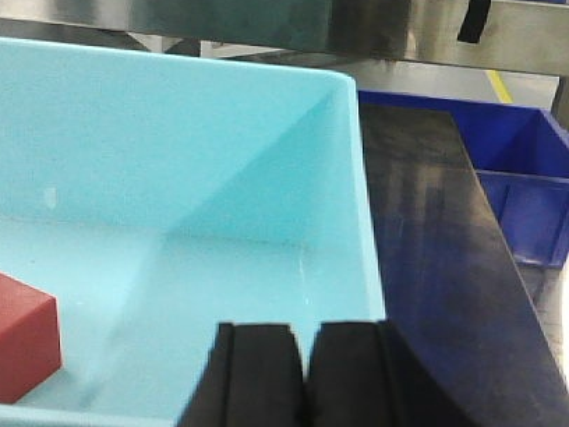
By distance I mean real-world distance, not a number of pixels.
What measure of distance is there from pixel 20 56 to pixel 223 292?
5.86 inches

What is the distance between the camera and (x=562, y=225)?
108.5cm

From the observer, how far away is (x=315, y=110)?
1.110 feet

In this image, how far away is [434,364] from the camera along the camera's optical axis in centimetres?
31.1

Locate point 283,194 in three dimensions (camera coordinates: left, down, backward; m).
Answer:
(0.000, -0.010, -0.359)

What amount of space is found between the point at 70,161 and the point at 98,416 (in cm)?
22.6

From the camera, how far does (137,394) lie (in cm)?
27.1

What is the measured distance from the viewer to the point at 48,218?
1.216 feet

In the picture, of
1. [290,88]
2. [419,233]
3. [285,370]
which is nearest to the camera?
[285,370]

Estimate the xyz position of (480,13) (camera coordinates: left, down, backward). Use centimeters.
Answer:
(-15.4, -15.8, -53.4)

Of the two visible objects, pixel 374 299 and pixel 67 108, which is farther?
pixel 67 108

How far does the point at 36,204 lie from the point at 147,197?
5.9 cm

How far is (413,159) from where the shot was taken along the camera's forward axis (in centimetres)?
50.3

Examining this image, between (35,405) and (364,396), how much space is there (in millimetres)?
205

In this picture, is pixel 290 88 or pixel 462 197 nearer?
pixel 290 88

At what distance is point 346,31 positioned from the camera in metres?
0.55

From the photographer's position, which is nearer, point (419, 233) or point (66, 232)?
point (66, 232)

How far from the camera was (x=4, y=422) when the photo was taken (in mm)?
148

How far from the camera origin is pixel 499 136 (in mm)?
1290

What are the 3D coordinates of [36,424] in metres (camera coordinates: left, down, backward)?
(0.052, 0.044, -0.148)

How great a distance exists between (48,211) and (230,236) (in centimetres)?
9.7

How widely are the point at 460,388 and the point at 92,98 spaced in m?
0.22

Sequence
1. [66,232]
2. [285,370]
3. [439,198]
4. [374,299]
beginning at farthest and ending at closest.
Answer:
[439,198] > [66,232] > [374,299] > [285,370]
